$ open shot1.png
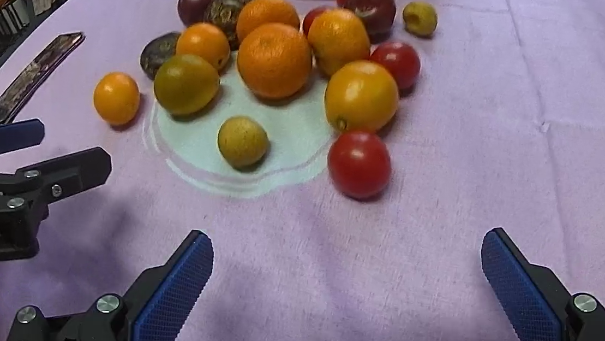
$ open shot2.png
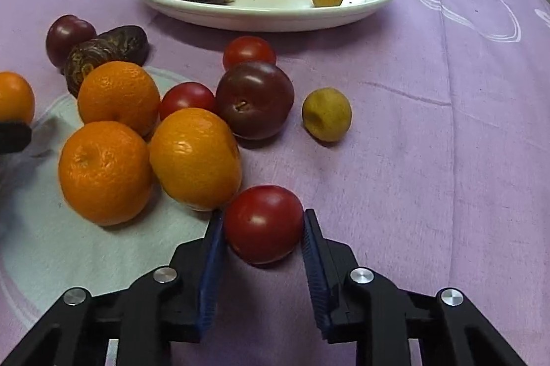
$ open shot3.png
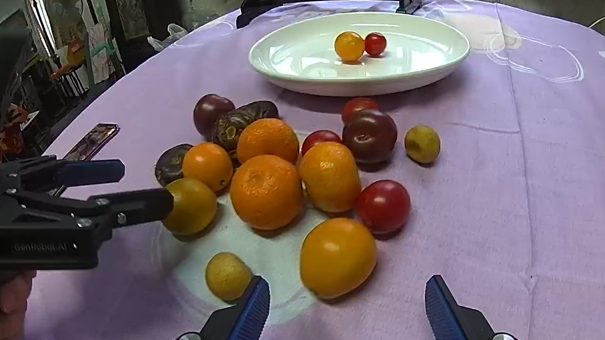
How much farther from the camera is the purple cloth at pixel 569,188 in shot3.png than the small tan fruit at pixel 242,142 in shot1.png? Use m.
0.028 m.
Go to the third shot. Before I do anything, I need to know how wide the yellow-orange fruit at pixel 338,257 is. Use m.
0.042 m.
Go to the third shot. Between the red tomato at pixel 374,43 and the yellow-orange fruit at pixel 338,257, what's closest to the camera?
The yellow-orange fruit.
